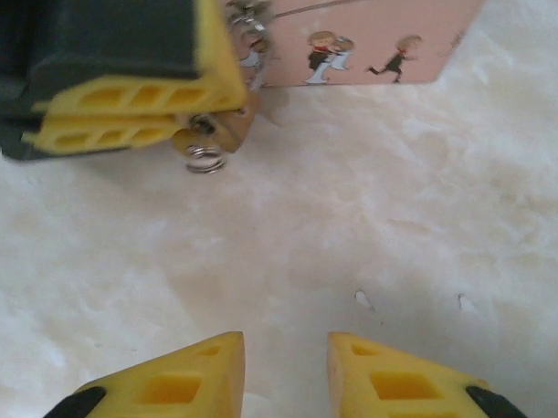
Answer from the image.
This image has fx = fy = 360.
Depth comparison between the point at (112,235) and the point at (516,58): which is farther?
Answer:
point at (516,58)
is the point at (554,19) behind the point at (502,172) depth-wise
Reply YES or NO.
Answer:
YES
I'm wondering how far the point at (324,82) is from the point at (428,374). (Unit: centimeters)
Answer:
18.4
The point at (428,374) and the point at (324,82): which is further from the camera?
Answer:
point at (324,82)
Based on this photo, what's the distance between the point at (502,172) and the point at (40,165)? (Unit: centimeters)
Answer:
25.6
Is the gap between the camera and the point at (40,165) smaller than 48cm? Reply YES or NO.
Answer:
YES
